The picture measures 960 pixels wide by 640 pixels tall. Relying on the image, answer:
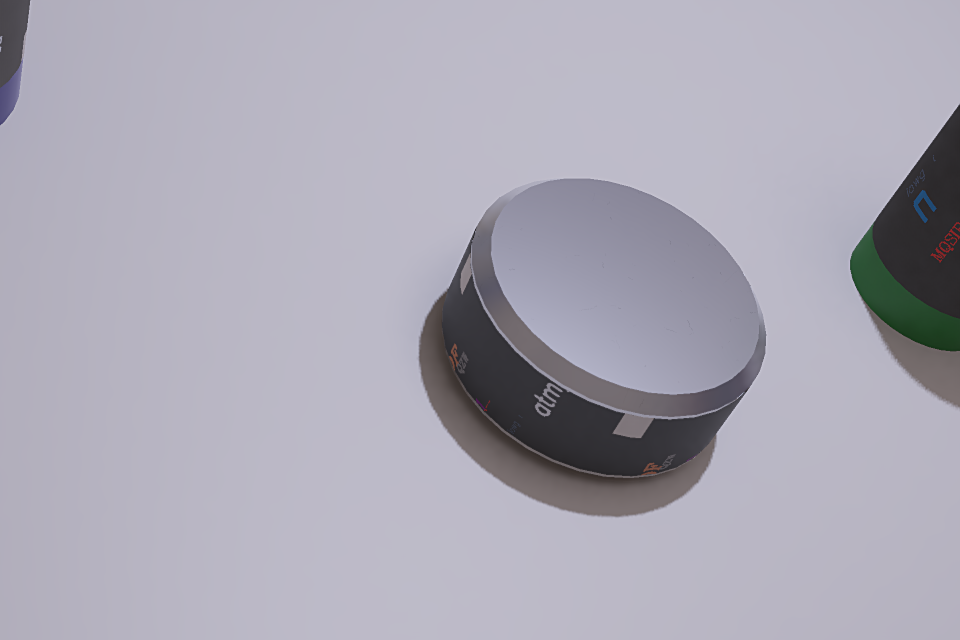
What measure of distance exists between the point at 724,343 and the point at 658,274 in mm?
26

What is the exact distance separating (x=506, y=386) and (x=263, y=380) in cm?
6.2

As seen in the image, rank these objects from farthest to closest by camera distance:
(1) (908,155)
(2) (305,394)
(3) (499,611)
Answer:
(1) (908,155) → (2) (305,394) → (3) (499,611)

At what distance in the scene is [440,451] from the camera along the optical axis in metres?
0.366

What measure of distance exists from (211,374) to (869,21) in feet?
1.156

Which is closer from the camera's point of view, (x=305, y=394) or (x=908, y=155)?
(x=305, y=394)

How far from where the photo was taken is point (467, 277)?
1.219 ft

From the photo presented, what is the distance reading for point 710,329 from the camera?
0.376 metres

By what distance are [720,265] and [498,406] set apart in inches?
3.05

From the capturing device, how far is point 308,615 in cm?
32.2

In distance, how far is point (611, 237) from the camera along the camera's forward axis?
38.8 cm

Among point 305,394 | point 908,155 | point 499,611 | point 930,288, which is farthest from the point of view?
point 908,155

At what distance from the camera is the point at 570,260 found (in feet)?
1.236

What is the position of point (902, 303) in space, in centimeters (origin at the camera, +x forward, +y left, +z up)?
(45.2, -13.5, 0.5)

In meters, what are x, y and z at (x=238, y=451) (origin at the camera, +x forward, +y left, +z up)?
(0.346, 0.059, -0.032)

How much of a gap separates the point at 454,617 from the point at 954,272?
0.662 ft

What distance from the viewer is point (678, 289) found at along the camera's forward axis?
15.08 inches

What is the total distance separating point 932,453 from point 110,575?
0.245 m

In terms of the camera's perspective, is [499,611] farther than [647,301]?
No

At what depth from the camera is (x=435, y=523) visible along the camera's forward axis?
35.0 cm

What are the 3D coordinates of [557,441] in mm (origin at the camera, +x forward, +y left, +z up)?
(365, -20, -31)

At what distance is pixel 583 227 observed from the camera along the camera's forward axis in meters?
0.387

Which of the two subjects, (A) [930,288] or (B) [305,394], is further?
(A) [930,288]
